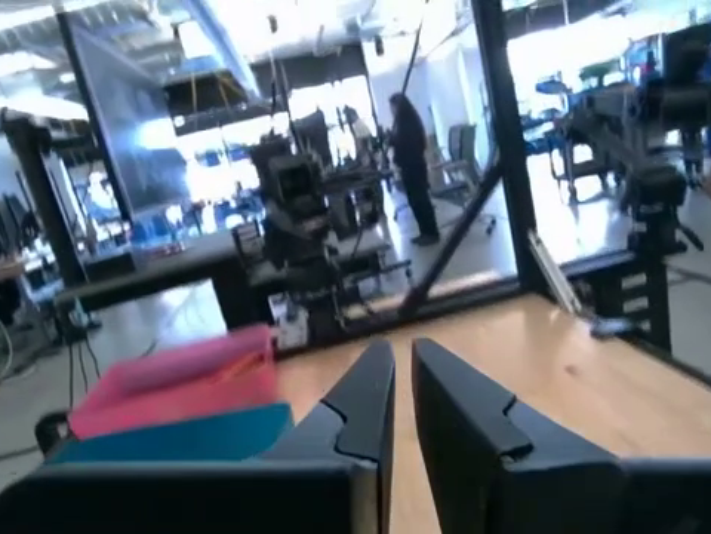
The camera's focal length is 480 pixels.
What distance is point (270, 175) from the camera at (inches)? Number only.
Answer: 23.8
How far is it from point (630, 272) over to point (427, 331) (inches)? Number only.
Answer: 14.7
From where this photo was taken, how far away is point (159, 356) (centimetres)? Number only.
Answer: 75.5
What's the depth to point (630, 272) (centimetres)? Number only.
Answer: 82.2
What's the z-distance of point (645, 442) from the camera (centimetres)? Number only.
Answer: 42.0
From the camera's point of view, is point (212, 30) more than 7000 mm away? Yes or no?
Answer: no
